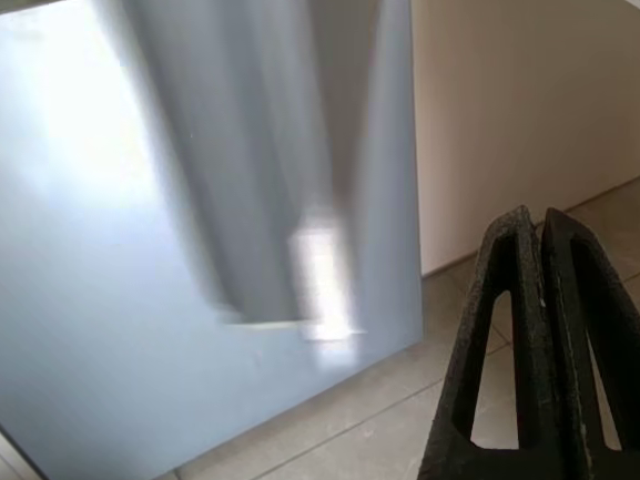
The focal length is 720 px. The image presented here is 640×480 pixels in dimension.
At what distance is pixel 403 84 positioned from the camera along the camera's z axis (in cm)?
91.3

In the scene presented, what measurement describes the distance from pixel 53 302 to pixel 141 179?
0.587ft

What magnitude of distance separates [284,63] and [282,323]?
0.404 metres

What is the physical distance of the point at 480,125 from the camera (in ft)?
3.709

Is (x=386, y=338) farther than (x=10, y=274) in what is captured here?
Yes

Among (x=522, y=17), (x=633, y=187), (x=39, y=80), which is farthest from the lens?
(x=633, y=187)

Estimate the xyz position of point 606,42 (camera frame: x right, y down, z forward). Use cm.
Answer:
(47.1, -33.1, 113.2)

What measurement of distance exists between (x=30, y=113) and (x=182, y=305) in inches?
12.46

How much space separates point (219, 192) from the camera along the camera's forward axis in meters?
0.894

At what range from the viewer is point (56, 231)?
2.751 ft

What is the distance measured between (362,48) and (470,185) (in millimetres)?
435

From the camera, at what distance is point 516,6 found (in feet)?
3.318

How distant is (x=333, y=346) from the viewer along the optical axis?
45.90 inches

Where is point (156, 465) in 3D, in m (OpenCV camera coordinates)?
(-0.236, 0.337, 1.155)

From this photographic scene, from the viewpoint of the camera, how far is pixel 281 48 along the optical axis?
0.810 meters

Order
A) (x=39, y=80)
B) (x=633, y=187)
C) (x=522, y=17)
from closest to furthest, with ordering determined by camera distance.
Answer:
(x=39, y=80)
(x=522, y=17)
(x=633, y=187)

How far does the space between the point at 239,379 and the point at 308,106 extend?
0.449 m

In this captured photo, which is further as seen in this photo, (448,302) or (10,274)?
(448,302)

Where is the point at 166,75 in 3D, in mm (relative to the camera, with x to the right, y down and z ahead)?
(-147, -166, 780)

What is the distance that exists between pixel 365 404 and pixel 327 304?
0.784 feet

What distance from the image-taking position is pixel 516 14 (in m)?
1.023

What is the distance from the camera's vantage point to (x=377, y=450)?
3.851 feet
